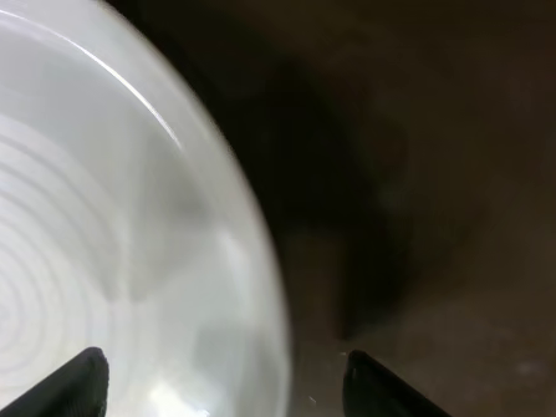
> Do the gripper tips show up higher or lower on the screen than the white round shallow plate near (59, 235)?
Lower.
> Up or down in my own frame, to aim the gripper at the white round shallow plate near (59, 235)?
Up.
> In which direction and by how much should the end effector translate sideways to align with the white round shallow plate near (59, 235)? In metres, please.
0.045 metres to the left.
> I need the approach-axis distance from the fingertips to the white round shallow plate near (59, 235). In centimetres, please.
2.7 centimetres.
